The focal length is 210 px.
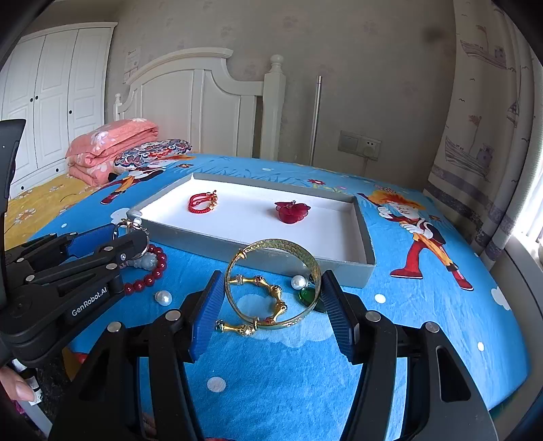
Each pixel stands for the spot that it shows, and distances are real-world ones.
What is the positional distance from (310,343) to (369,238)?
13.1 cm

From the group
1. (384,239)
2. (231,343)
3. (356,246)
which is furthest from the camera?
(384,239)

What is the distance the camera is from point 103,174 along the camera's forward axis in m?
0.797

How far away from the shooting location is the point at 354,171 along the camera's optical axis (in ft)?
2.690

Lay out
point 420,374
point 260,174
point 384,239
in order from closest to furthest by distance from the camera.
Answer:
point 420,374, point 384,239, point 260,174

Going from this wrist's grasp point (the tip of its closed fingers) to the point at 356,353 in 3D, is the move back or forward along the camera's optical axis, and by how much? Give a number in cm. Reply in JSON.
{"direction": "back", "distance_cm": 7.2}

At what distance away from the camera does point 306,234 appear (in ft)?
0.874

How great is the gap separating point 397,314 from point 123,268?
0.286m

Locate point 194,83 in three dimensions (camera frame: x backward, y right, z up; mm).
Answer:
(-874, -417, 749)

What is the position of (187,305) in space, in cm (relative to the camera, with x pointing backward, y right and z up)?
(-7.6, -3.5, -3.3)

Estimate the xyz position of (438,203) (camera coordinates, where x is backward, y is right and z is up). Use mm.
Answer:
(-465, 481, 61)

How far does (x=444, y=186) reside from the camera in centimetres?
44.5

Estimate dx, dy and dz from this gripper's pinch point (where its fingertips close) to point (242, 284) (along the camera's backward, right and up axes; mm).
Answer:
(-60, -30, -20)

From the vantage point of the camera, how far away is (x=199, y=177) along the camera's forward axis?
14.11 inches

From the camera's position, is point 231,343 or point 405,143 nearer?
point 231,343

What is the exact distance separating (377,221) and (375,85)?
2.175 feet

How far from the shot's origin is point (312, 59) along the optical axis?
2.187 ft

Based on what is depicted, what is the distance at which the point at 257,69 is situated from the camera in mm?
774

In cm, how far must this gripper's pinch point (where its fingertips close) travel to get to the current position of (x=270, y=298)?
5.7

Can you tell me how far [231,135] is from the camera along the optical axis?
0.931m

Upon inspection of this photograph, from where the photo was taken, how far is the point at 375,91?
63.4cm

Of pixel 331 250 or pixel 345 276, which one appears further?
pixel 331 250

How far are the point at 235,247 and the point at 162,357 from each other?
150mm

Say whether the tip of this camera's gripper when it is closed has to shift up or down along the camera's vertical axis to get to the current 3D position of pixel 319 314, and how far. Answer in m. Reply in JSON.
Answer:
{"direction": "down", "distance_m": 0.041}

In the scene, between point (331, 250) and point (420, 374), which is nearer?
point (420, 374)

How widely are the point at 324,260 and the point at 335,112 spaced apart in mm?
775

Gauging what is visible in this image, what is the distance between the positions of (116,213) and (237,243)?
243mm
